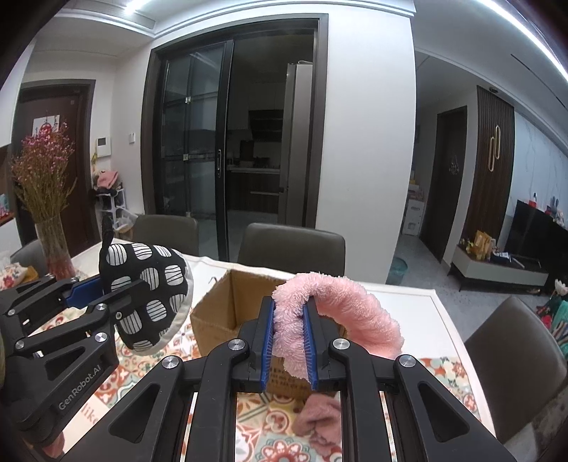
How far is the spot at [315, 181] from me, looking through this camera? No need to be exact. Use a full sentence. In this image, the depth of the spot at [315, 181] is roughly 54 inches.
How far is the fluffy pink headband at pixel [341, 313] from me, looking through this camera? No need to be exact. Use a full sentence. In this image, the depth of the fluffy pink headband at pixel [341, 313] is roughly 5 inches.
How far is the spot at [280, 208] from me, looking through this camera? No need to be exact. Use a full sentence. In this image, the depth of the spot at [280, 208] is roughly 70 inches.
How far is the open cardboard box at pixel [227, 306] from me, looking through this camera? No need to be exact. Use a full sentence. In this image, the depth of the open cardboard box at pixel [227, 306] is roughly 16 inches.
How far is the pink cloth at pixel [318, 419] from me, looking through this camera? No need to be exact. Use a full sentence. In this image, the depth of the pink cloth at pixel [318, 419] is roughly 10 inches.
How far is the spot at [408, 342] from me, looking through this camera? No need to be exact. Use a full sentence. In this image, the depth of the spot at [408, 342] is roughly 17 inches.
